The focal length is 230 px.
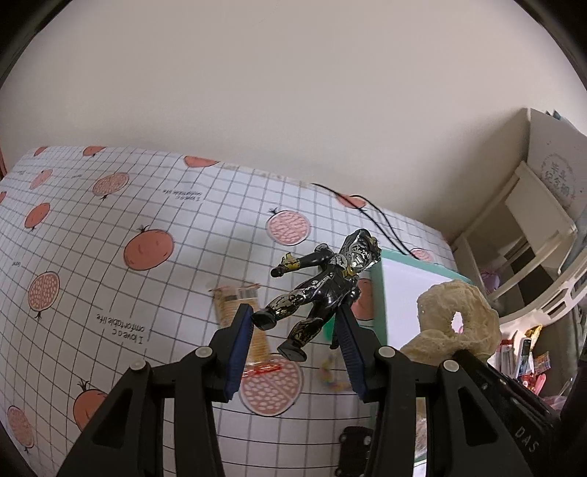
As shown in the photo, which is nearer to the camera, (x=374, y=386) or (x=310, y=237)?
(x=374, y=386)

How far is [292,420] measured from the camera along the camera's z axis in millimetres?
180

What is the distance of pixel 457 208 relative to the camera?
445mm

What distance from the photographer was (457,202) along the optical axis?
1.415ft

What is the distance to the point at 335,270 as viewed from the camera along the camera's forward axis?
0.128m

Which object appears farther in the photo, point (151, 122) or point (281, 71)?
point (151, 122)

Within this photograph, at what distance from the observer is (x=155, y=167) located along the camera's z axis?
33.3 cm

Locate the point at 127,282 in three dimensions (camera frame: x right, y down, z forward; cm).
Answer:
(-19.3, 3.5, 21.2)

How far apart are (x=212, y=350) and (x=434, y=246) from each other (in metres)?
0.479

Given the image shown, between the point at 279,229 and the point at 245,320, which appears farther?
the point at 279,229

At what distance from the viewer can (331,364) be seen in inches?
8.94

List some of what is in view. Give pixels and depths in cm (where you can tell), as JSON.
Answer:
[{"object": "mint-rimmed white tray", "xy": [380, 293], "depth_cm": 27.5}, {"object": "gridded tablecloth", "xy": [109, 257], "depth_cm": 21.9}, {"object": "tan wrapped packet", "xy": [234, 308]}]

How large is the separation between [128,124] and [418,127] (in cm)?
59.6

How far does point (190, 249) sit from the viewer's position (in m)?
0.264

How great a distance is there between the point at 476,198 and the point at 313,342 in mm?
520

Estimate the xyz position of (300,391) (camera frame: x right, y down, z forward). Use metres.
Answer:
(0.008, 0.143, 0.201)

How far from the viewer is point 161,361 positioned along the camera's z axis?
7.04 inches

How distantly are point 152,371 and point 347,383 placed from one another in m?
0.214
